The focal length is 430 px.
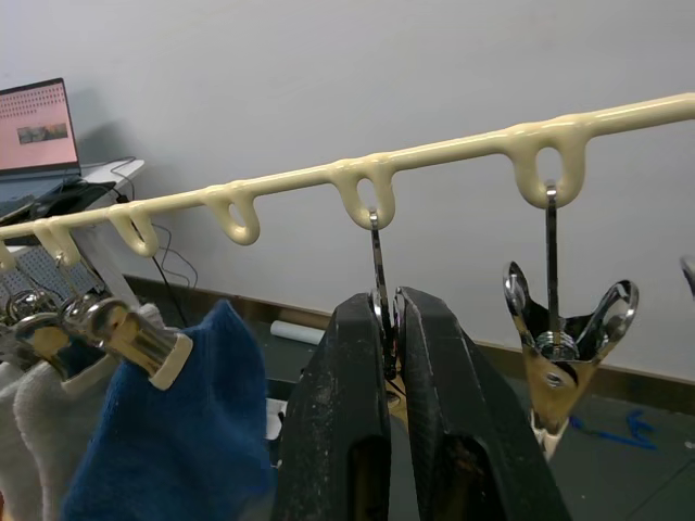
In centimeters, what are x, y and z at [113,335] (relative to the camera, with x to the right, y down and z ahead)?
(-7.7, 2.6, 13.9)

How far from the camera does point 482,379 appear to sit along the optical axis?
0.069 metres

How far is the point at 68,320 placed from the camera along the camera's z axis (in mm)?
140

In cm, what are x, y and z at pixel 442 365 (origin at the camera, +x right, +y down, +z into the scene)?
(1.6, 1.8, 7.1)

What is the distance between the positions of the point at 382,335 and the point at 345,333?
0.019 meters

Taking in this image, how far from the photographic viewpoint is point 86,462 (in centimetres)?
15.4

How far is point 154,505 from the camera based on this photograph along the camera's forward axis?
16.7cm

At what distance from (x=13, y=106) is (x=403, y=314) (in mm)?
1359

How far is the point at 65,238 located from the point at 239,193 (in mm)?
86

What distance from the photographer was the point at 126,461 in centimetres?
16.1

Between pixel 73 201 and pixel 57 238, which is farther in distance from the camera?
pixel 73 201

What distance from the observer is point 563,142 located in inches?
3.90

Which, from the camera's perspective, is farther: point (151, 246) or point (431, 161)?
point (151, 246)

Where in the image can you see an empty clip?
[556, 346]

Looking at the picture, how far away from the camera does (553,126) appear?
9.8 cm

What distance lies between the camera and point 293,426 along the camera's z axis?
0.064m

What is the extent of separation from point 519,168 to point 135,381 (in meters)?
0.153

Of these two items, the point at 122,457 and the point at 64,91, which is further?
the point at 64,91
